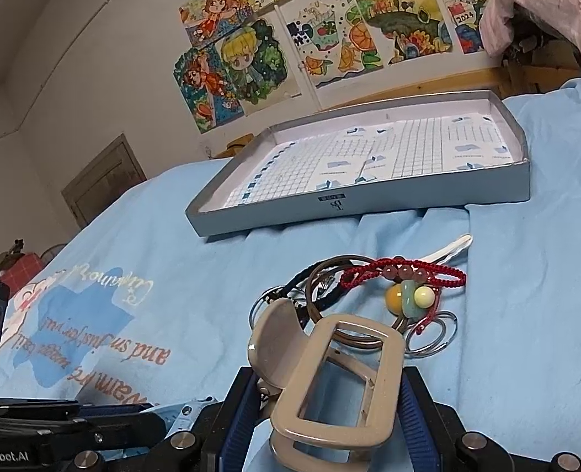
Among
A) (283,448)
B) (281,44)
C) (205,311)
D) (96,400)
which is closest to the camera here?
(283,448)

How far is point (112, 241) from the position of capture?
452mm

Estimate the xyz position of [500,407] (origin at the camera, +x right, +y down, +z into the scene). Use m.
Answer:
(0.072, 0.057, 0.089)

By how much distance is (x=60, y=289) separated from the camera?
1.271 feet

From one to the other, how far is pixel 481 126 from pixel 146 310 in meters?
0.421

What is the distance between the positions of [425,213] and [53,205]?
274.7 cm

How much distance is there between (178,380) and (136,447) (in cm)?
5.9

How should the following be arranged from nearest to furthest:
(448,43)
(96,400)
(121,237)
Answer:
1. (96,400)
2. (121,237)
3. (448,43)

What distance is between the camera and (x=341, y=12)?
0.992 metres

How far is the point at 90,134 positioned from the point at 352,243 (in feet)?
6.501

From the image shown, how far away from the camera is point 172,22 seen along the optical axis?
1.205 meters

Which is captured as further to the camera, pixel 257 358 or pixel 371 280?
pixel 371 280

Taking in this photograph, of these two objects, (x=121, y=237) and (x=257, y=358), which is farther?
(x=121, y=237)

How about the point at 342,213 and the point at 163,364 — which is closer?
the point at 163,364

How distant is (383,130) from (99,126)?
1781 millimetres

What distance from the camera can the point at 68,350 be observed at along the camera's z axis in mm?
292

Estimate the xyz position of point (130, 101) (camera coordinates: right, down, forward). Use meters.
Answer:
(-0.808, -0.697, 1.483)

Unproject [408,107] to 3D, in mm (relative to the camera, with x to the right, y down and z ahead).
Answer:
(159, -187, 437)

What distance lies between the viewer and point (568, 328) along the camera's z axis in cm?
9.4

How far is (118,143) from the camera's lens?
1.645 meters

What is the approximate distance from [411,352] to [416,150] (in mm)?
265

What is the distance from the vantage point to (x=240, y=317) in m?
0.236

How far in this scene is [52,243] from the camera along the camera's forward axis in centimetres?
210.1
